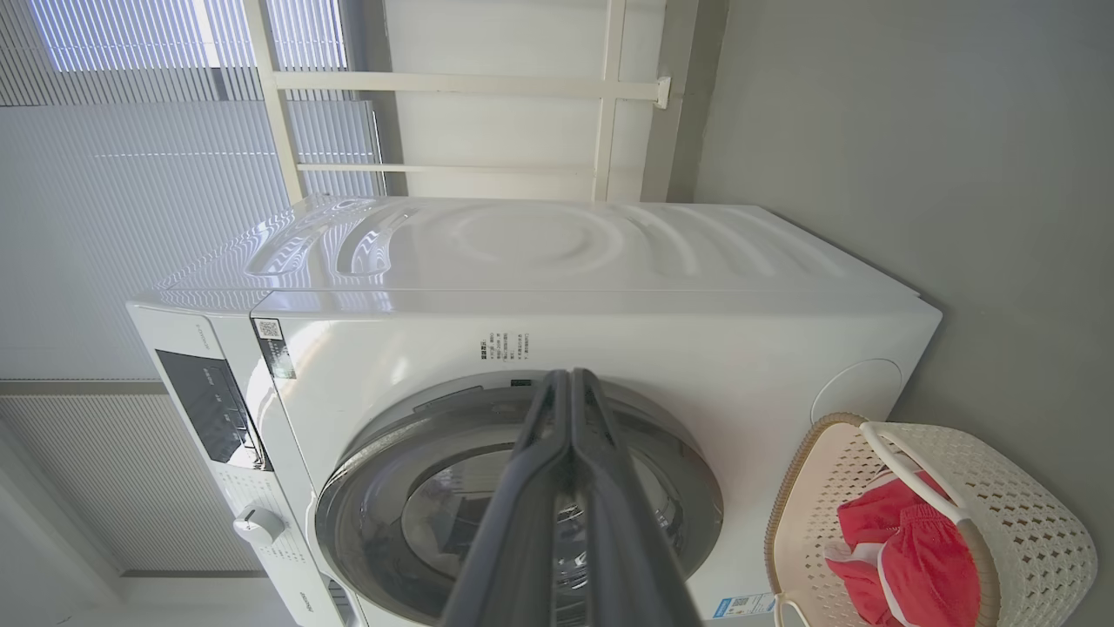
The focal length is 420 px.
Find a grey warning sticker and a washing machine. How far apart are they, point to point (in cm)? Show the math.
Grey warning sticker: at (268, 329), depth ≈ 35.4 cm
Washing machine: at (358, 338), depth ≈ 36.5 cm
Offset across the image ≈ 7.3 cm
Depth offset = 36.5 - 35.4 = 1.1 cm
Distance = √(offset across the image² + depth offset²) = √(7.3² + 1.1²) = 7.4 cm
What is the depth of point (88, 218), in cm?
112.3
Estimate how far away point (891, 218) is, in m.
0.495
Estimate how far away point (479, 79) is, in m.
0.989
